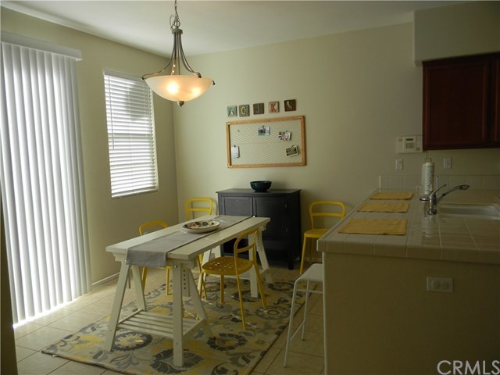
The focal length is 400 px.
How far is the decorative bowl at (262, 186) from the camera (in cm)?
500.3
